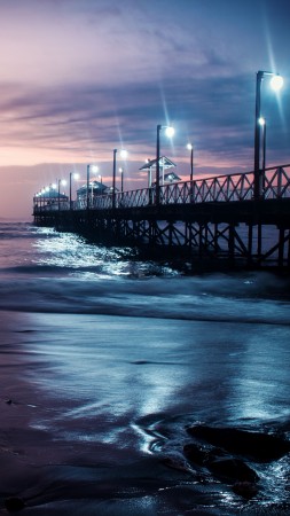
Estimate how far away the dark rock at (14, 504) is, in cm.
326.6
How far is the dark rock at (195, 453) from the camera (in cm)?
397.7
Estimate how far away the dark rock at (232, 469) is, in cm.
369.1
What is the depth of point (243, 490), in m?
3.48
